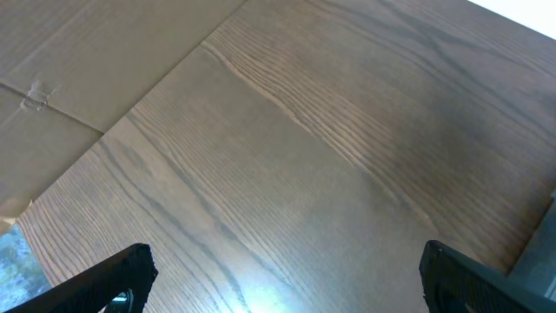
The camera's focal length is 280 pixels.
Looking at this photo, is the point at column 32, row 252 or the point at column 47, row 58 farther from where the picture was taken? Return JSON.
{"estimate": "point at column 32, row 252"}
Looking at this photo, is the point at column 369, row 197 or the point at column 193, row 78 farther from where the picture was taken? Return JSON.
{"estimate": "point at column 193, row 78"}
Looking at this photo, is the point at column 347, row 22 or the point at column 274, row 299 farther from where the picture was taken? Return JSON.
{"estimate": "point at column 347, row 22"}
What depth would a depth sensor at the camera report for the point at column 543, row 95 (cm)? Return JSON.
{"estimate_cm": 40.1}
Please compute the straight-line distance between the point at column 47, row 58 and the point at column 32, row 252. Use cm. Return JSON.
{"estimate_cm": 31.9}
